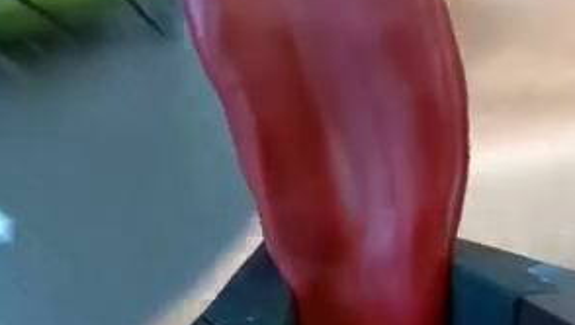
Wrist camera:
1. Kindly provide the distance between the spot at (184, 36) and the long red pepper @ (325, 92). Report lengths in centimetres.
Approx. 20.1 centimetres.
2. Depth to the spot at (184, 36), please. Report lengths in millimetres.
Approx. 269 millimetres.
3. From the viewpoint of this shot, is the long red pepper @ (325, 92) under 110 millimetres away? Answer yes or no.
Yes.
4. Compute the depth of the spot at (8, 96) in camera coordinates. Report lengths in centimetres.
Approx. 26.2 centimetres.
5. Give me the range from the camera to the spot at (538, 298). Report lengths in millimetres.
Approx. 62 millimetres.
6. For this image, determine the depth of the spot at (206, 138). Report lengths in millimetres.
Approx. 257 millimetres.
